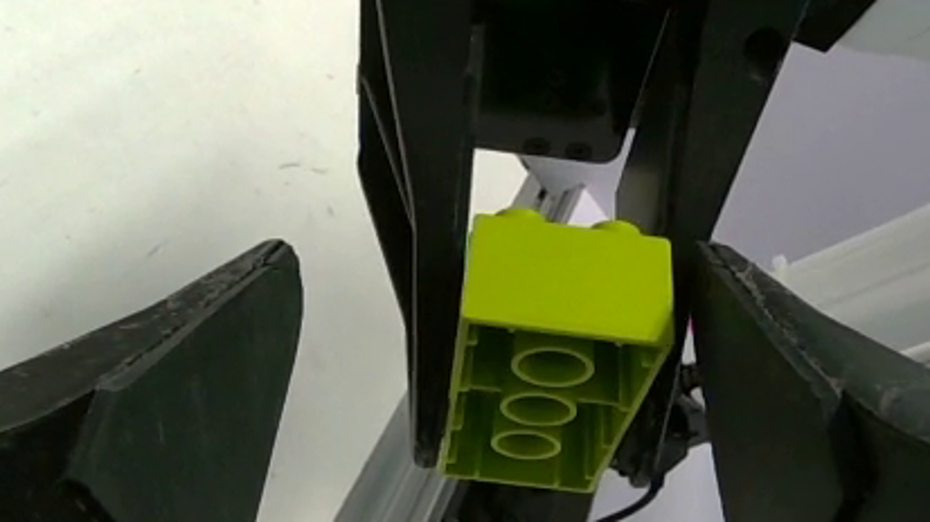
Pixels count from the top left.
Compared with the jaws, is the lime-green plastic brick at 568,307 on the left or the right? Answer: right
